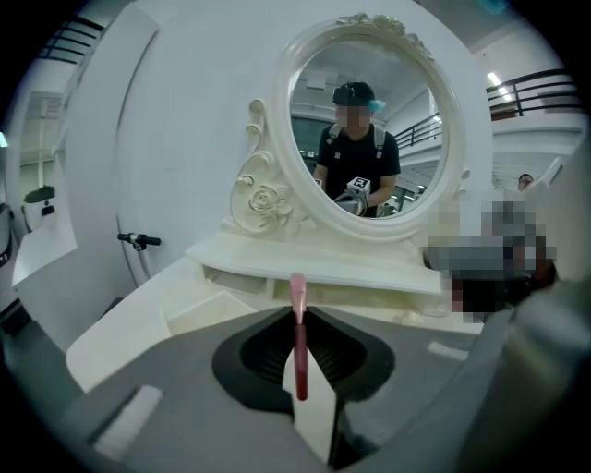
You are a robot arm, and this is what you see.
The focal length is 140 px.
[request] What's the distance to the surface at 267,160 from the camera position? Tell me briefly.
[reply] Roughly 26.8 centimeters from the viewpoint.
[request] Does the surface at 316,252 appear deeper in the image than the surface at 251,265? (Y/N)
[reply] Y
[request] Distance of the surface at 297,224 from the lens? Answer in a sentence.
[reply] Its depth is about 32.3 centimeters.
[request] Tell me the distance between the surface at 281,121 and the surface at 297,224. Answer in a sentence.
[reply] It comes to 23.1 centimeters.
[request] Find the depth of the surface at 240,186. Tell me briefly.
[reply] Looks like 29.0 centimeters.
